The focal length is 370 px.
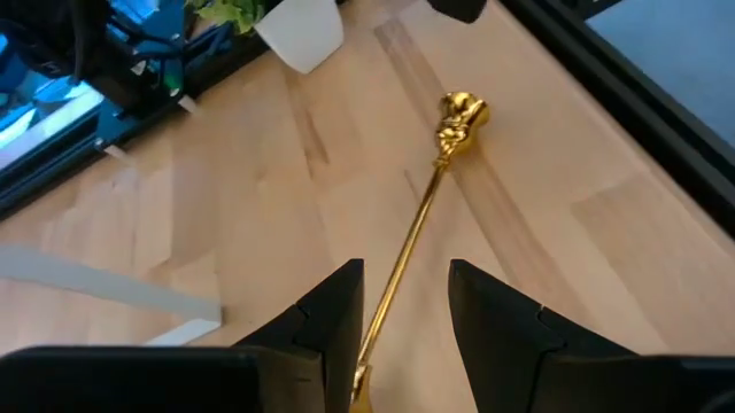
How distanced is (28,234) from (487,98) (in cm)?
52.0

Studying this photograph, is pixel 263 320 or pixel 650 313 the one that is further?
pixel 263 320

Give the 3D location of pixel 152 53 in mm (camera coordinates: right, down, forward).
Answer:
(-240, -172, 403)

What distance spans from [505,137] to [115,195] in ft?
1.28

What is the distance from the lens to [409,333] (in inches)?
8.23

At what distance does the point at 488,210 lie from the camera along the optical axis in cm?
22.1

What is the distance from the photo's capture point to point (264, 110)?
0.35m

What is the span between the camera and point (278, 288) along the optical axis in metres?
0.26

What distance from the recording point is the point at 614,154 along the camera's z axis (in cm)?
20.7

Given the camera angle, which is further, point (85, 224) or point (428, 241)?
point (85, 224)

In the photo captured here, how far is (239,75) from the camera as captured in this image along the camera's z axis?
0.39m

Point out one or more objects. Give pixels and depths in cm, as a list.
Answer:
- white pot (301, 29): 30.9 cm
- shaft (373, 333): 18.6 cm

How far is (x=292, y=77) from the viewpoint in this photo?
13.97 inches

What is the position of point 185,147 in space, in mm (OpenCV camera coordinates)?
(-188, -64, 375)

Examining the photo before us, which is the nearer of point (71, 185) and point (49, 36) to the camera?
point (49, 36)

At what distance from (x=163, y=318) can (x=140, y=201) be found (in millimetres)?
140

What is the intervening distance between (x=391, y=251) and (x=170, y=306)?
139 mm

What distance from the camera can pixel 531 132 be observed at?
0.23 m
